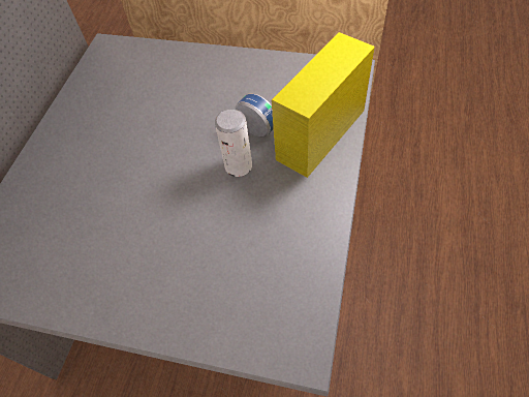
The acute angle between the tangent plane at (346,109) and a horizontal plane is 90 deg.
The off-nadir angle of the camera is 33 deg.
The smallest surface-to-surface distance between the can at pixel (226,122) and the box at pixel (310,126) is 4.6 centimeters.
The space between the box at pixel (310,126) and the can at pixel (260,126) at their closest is 3.3 centimeters.
